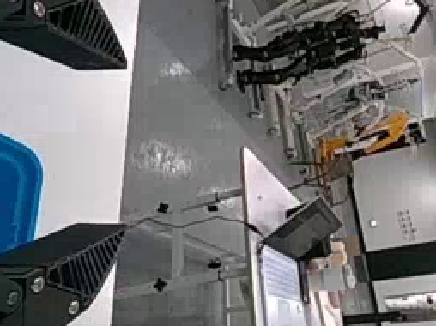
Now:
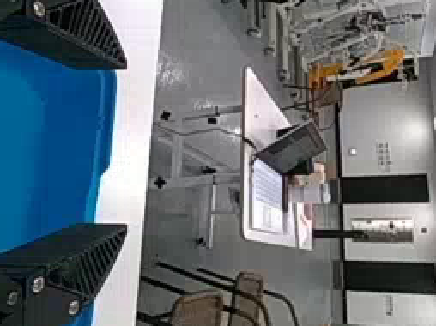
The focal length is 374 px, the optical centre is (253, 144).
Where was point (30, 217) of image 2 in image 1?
out of view
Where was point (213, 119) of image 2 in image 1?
[214, 206]
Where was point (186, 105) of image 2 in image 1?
[187, 194]
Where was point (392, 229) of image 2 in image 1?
[431, 304]
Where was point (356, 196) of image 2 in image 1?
[385, 271]
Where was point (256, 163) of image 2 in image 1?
[264, 251]
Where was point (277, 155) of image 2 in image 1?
[287, 238]
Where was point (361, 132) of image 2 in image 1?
[378, 202]
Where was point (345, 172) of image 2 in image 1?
[369, 246]
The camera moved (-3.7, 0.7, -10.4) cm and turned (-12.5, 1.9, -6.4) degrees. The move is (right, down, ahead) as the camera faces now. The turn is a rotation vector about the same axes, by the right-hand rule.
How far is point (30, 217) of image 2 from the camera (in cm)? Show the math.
Match in image 1: out of view, so can't triangulate
Depth by eye ≈ 37.4 cm
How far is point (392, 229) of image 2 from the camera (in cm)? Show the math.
Match in image 1: (431, 304)
Lens distortion: small
Without the rotation = (431, 304) rotated by (12.5, -1.9, 6.4) degrees = (391, 229)
Shift in x = 391 − 392 = -1 px, too small to triangulate
Depth by eye ≈ 825.4 cm
